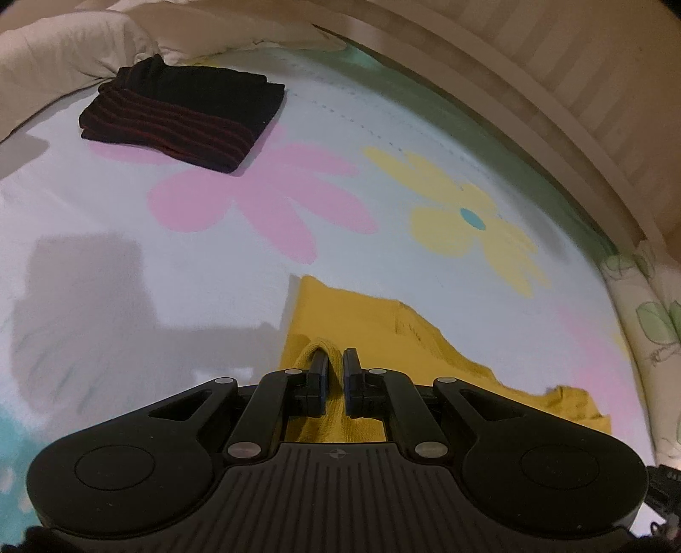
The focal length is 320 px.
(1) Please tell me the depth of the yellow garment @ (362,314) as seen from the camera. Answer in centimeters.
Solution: 22.5 centimeters
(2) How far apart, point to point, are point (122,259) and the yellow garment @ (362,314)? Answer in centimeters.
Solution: 17.3 centimeters
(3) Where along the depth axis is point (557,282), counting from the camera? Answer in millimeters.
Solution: 454 millimeters
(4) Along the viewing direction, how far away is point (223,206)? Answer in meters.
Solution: 0.240 meters
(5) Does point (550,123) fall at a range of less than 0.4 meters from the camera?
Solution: no
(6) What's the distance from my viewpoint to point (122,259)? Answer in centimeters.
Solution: 17.3 centimeters
